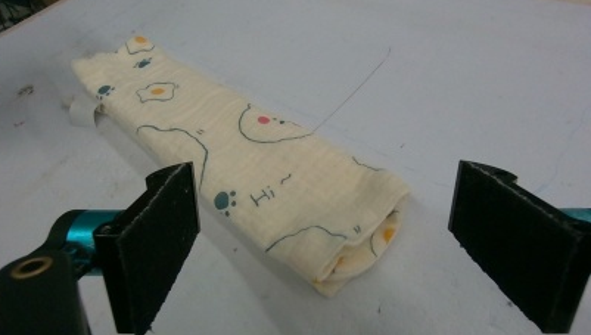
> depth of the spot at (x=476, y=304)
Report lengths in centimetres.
14.4 centimetres.
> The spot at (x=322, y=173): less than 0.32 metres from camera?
Yes.
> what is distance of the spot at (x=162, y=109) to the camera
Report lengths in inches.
8.9 inches.
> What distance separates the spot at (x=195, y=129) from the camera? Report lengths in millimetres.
211 millimetres.
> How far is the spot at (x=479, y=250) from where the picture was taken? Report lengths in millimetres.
88 millimetres.
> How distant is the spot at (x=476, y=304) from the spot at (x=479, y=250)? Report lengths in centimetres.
7.5 centimetres.
